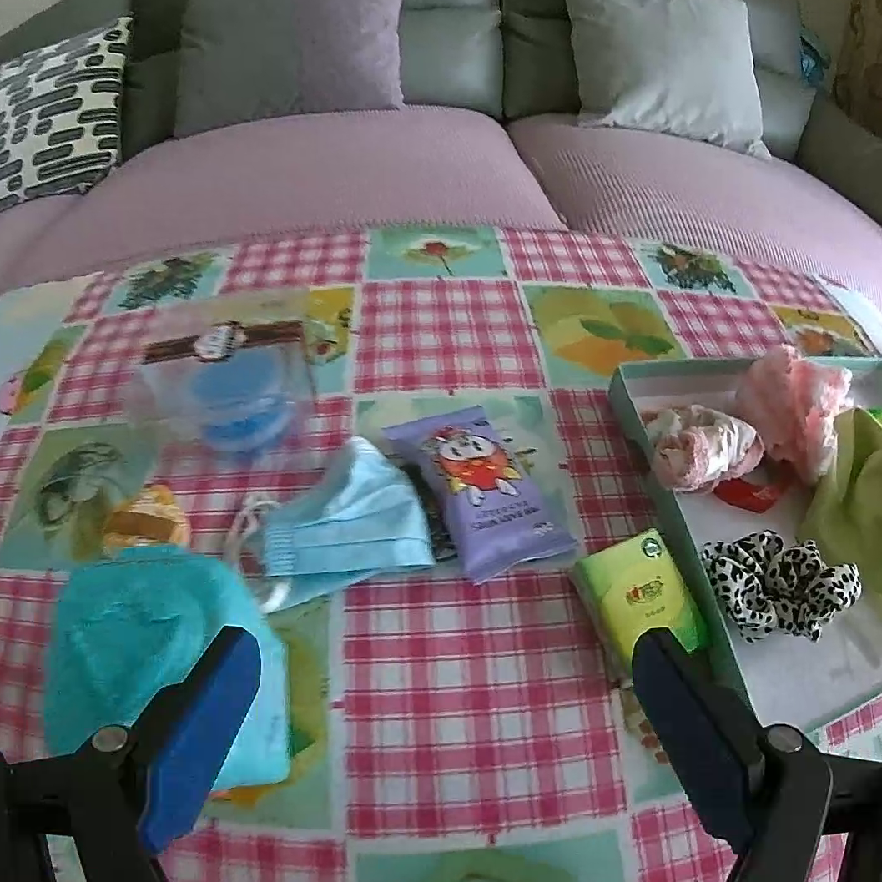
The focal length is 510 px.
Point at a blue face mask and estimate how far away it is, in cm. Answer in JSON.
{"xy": [359, 525], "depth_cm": 23.9}
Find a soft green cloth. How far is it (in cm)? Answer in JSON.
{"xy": [873, 513], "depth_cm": 23.0}
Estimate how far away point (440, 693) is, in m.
0.218
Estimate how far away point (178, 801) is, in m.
0.067
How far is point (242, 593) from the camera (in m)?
0.161
